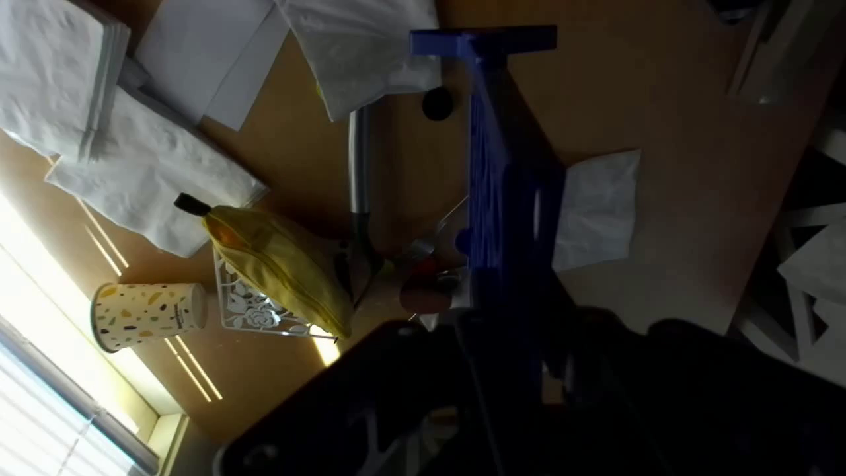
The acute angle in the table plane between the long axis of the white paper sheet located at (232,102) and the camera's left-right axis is 51°.
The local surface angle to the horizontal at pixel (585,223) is 1°.
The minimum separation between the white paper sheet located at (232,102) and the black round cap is 5.4 inches.
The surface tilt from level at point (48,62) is 4°.
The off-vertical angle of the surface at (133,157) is 85°.
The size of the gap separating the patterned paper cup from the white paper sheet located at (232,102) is 8.8 inches.
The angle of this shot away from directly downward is 41°.
